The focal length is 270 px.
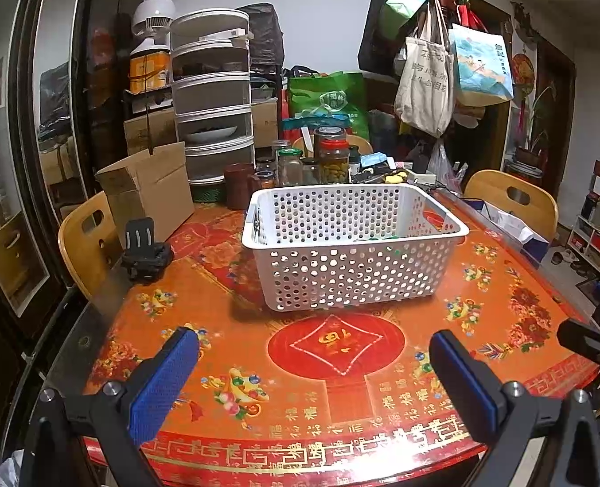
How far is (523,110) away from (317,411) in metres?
3.203

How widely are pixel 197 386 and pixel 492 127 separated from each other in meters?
1.652

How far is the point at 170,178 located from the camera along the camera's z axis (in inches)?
25.77

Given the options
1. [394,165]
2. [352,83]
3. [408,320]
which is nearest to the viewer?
[408,320]

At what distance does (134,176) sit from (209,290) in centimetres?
29.8

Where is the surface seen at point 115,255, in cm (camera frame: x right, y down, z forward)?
(-62.1, 3.5, 76.5)

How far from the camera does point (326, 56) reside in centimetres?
146.0

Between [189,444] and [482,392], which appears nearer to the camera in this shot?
[482,392]

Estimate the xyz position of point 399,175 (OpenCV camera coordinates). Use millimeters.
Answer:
(370, -259, 955)

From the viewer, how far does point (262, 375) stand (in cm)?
33.6

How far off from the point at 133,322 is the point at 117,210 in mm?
290

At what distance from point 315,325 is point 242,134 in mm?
697

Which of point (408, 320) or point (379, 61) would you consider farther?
point (379, 61)

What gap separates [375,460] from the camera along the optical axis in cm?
21.6

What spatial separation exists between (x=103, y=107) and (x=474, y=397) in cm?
163.9

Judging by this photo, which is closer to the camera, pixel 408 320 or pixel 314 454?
pixel 314 454

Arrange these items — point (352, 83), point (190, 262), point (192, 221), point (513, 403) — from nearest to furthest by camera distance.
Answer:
point (513, 403)
point (190, 262)
point (192, 221)
point (352, 83)

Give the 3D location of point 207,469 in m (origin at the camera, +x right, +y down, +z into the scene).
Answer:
(-0.106, 0.245, 0.208)

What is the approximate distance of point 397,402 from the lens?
0.920 ft

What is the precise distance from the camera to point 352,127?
1.430 m

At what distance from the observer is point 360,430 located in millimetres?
254

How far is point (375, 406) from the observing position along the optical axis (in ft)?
0.920

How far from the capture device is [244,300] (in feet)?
1.538
